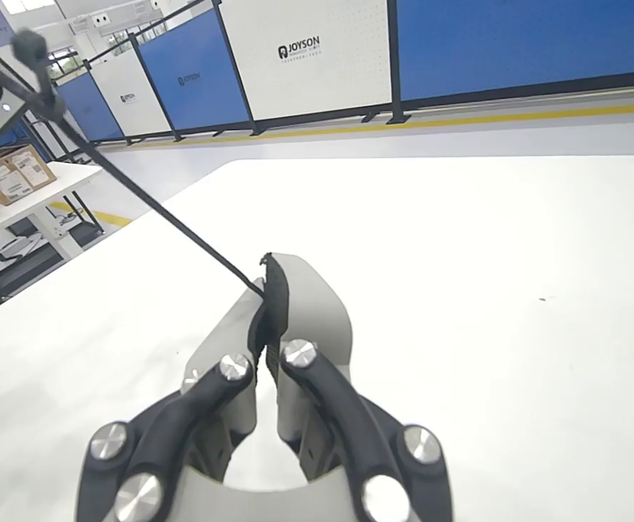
| camera-to-point (531,227) distance | 30.4cm |
| camera depth of point (233,496) | 5.6cm |
| point (193,410) distance from lens | 6.8cm |
